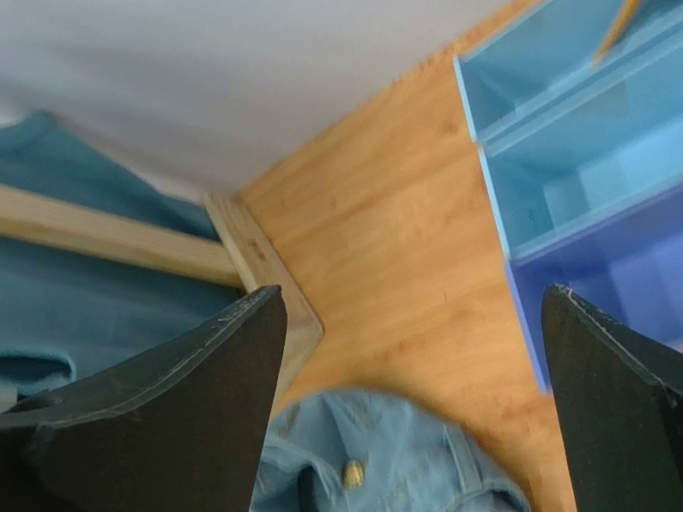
Comparing the spot at (208, 119) and the spot at (643, 412), the more distant object is the spot at (208, 119).
Measured from the camera, the spot at (654, 413) is 0.075 m away.
Seen from the camera, the spot at (316, 358) lies at a depth of 0.524 m.
The range from the camera to the spot at (623, 189) is 0.335 m.
Looking at the spot at (645, 159) and the spot at (177, 428), the one further back is the spot at (645, 159).
The estimated distance from the spot at (654, 413) to the spot at (177, 428) is 0.071 m.
The spot at (645, 159) and the spot at (623, 189) sit about 0.023 m from each other.
Going straight from the spot at (643, 412) to the spot at (208, 119) covers 0.564 m.
